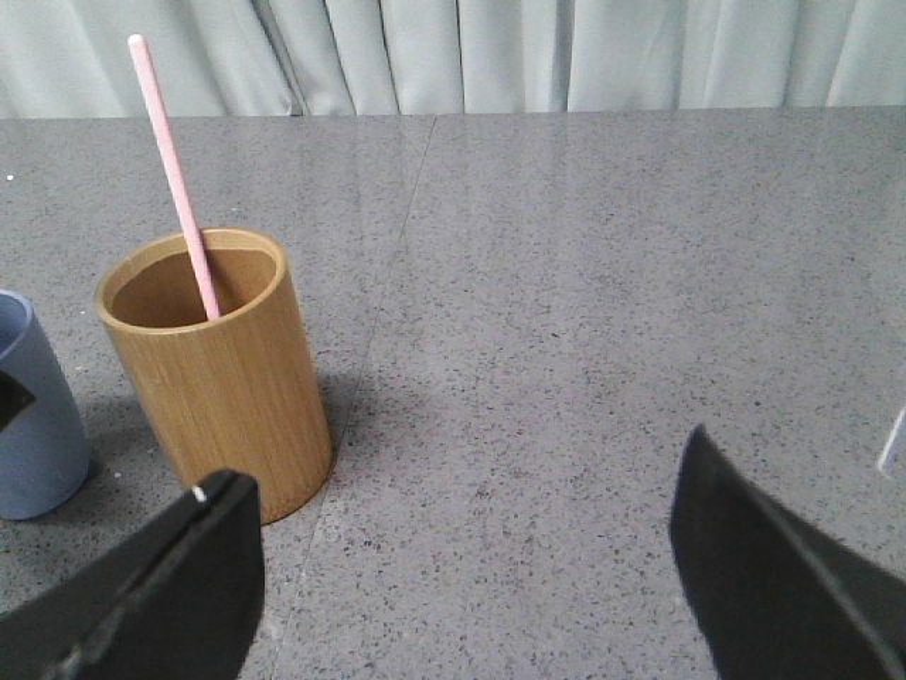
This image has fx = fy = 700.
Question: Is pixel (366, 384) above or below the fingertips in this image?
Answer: above

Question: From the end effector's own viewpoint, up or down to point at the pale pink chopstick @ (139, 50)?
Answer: up

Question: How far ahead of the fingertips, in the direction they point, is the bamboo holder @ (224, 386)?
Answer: approx. 17.3 cm

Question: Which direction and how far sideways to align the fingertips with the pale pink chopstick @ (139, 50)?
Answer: 14.0 cm left

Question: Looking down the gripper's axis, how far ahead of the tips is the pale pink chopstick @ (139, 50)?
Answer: approx. 23.1 cm

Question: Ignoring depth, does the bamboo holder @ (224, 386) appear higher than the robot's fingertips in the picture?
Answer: yes

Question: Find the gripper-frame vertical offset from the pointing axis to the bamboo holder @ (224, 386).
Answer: 5.9 cm down

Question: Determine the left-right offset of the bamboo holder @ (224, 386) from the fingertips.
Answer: 10.0 cm left

